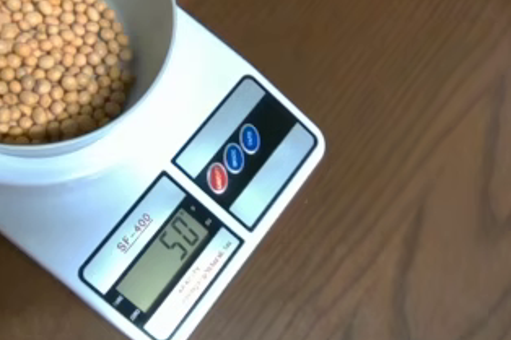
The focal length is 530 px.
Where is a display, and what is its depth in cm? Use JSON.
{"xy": [170, 251], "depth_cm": 26.3}
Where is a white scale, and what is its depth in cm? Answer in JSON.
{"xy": [145, 228], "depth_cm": 26.1}
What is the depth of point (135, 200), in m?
0.26
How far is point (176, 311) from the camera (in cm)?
25.8
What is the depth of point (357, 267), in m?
0.30
